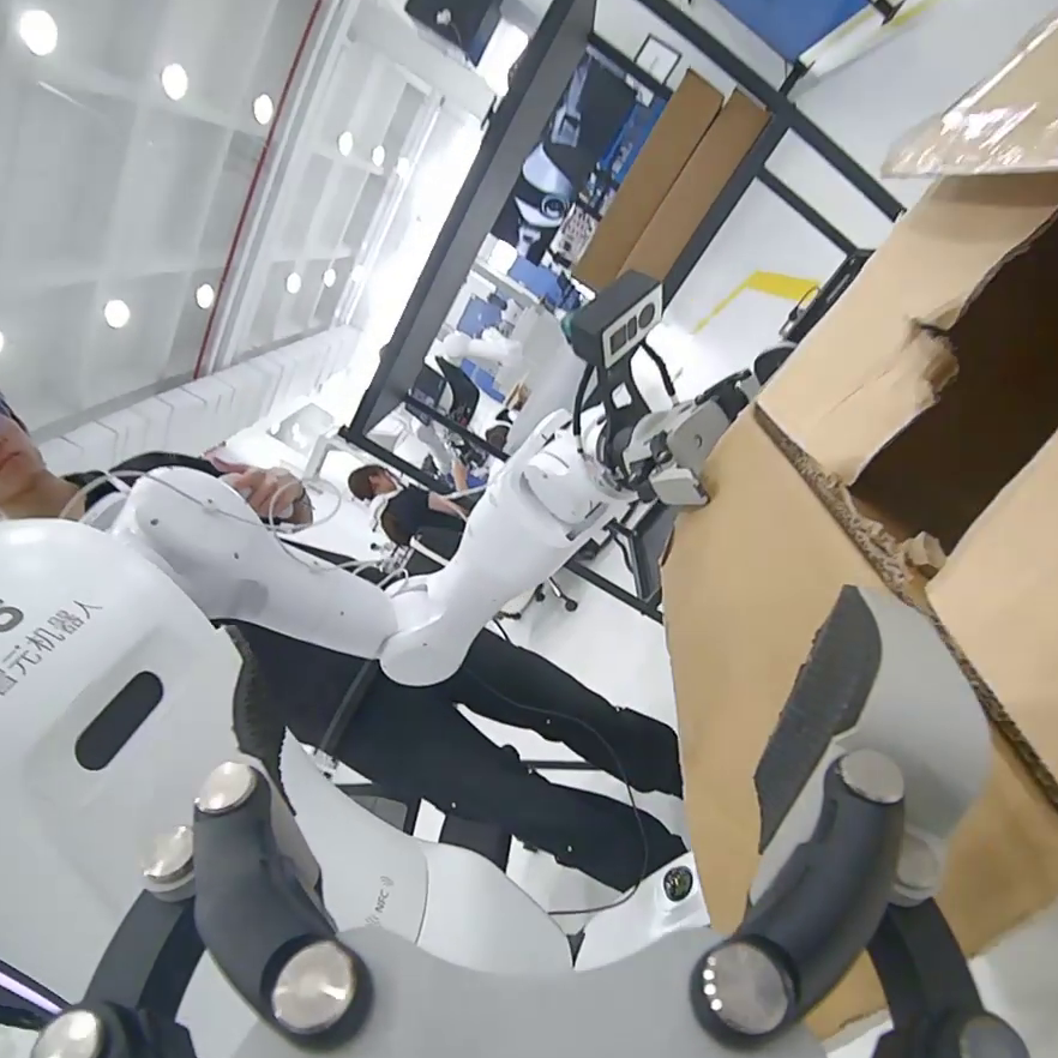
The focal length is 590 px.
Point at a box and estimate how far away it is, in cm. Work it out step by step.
Pixel: (696, 103)
Endpoints: (584, 283), (707, 83)
Size in pixels = √((707 − 584)² + (283 − 83)²) = 235 px
Physical size ≈ 31.6 cm
Depth = focal length × physical size ÷ size in pixels = 590 × 31.6 ÷ 235 = 79.3 cm
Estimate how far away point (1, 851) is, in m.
0.273
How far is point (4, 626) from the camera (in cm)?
30.7
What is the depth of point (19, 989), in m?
0.284
